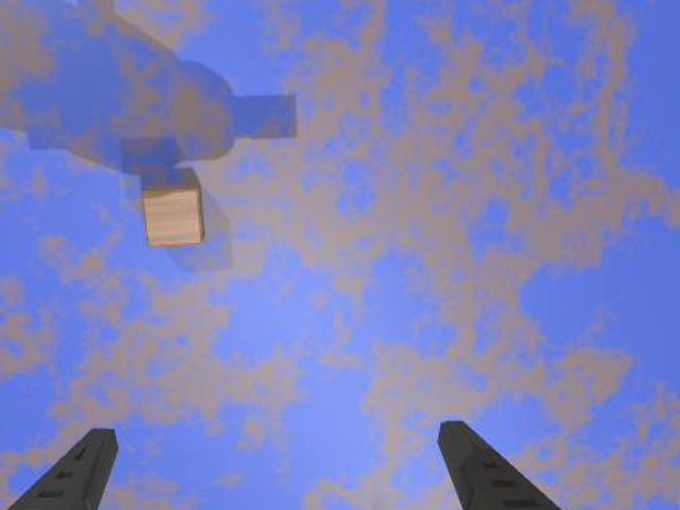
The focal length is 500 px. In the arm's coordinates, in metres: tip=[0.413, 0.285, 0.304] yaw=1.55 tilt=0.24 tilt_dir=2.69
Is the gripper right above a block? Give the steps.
Block: at (173, 216)
Going straight down, the gripper lands at: (243, 250)
Error right in the picture ≈ -0.039 m
Error up in the picture ≈ 0.027 m
Picture right, in the arm's axes = (cos(yaw), sin(yaw)) = (cos(1.55), sin(1.55)) = (0.021, 1.000)
Picture up, in the arm's axes = (-sin(yaw), cos(yaw)) = (-1.000, 0.021)
Move = error right * picture right + error up * picture up = -0.039 * (0.021, 1.000) + 0.027 * (-1.000, 0.021) = (-0.028, -0.038) m
Goal = tip + move = (0.413, 0.285) + (-0.028, -0.038) = (0.385, 0.247) m
Length of the move = sqrt((-0.028)^2 + (-0.038)^2) = 0.047 m
Lined up (within 0.02 m)? 0.047 >= 0.02, so no
